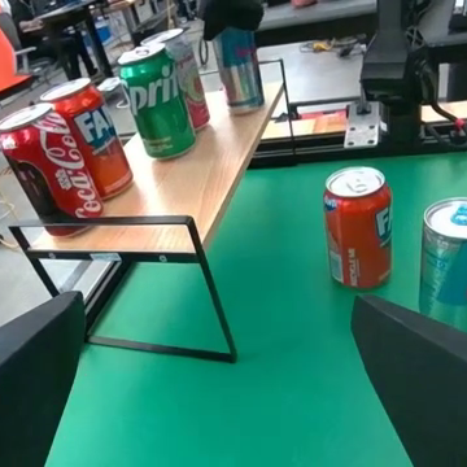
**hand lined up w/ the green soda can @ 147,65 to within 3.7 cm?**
No.

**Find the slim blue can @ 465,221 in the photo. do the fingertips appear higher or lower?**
In the photo, the fingertips appear lower than the slim blue can @ 465,221.

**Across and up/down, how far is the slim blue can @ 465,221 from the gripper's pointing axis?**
In the gripper's own frame, pointing the fingers straight at the slim blue can @ 465,221 calls for a shift of 20.1 cm right and 3.9 cm down.

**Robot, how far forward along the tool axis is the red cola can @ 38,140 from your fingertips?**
Roughly 27.6 cm ahead of the tips.

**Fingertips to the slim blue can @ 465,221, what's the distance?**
It's 28.7 cm.

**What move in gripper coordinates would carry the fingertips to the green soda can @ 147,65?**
You'd move 4.8 cm left, 7.5 cm up and 38.3 cm forward.

